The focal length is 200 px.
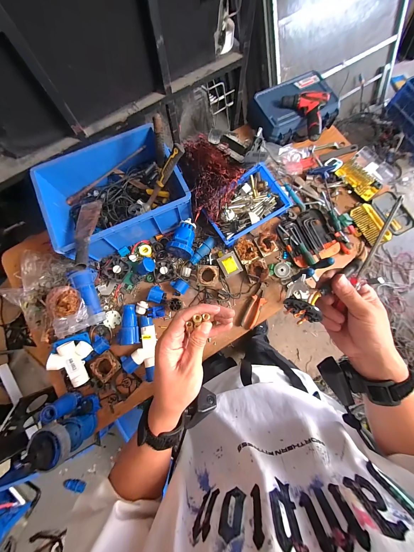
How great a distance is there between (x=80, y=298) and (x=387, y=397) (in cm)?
81.9

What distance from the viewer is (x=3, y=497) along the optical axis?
1080mm

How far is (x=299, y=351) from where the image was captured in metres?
1.445

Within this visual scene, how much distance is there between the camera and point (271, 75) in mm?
1395

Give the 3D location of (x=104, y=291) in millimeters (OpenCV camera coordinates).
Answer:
(-403, 61, 806)

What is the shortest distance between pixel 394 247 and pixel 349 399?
202.0 centimetres

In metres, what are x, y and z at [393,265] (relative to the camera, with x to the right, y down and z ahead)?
(1.535, -0.089, 1.682)

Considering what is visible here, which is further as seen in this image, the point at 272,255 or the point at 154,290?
the point at 272,255

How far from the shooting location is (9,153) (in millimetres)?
736

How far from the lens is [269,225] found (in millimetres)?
884

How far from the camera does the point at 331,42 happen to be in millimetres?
1513

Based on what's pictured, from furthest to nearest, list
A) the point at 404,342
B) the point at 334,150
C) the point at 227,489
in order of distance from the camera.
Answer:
1. the point at 404,342
2. the point at 334,150
3. the point at 227,489

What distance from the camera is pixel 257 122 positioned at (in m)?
0.905

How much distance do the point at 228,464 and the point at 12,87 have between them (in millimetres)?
1034

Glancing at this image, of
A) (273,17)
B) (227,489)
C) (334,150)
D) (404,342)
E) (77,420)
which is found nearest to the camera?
(227,489)

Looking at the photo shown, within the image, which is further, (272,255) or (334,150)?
(334,150)

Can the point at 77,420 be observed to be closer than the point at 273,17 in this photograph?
Yes

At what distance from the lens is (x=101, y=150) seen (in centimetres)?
79.7

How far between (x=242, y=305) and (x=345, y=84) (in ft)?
7.235

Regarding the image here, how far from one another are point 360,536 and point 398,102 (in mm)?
2831

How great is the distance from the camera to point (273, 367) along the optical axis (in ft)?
2.035

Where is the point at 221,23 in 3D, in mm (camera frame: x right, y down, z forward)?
(53, -929, 754)

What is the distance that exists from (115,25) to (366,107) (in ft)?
7.884
